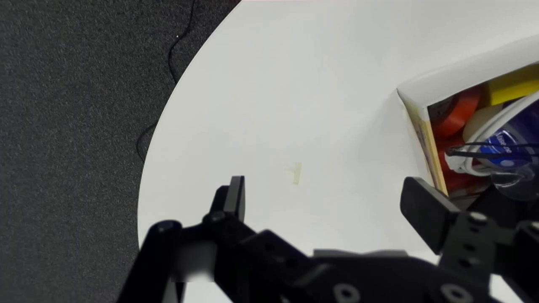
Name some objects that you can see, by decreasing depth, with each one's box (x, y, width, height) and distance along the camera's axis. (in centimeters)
1. white box: [391, 35, 148, 159], 30.0 cm
2. clear plastic object: [491, 163, 48, 38], 29.2 cm
3. red tape roll: [432, 86, 51, 52], 28.9 cm
4. yellow object: [486, 64, 53, 42], 28.4 cm
5. blue and white container: [478, 100, 61, 69], 25.5 cm
6. black cable: [446, 142, 93, 17], 25.0 cm

